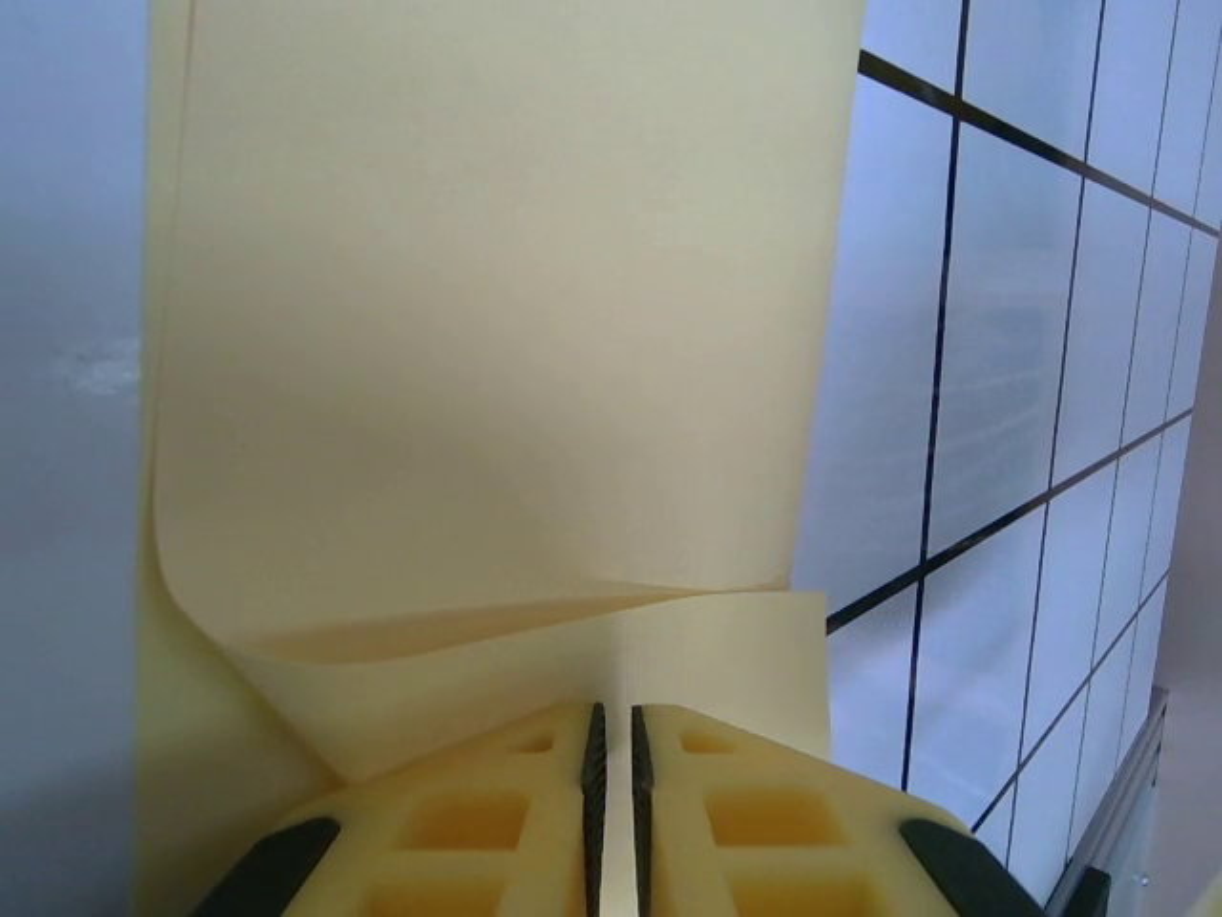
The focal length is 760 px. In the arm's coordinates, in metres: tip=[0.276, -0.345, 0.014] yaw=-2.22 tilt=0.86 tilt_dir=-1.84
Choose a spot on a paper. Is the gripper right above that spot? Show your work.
Paper: pixel (503, 272)
Spot straight below the gripper: (591, 724)
Error right in the image ≈ -0.012 m
Error up in the image ≈ 0.057 m
Image right, in the arm's axes = (cos(yaw), sin(yaw)) = (cos(-2.22), sin(-2.22)) = (-0.605, -0.797)
Image up, in the arm's axes = (-sin(yaw), cos(yaw)) = (0.797, -0.605)
Move = error right × image right + error up × image up = -0.012 × (-0.605, -0.797) + 0.057 × (0.797, -0.605) = (0.053, -0.025) m
Goal = tip + move = (0.276, -0.345) + (0.053, -0.025) = (0.329, -0.370) m
Distance to move = √(0.053² + (-0.025)²) = 0.059 m
Lined up (within 0.02 m)? 0.059 ≥ 0.02, so no
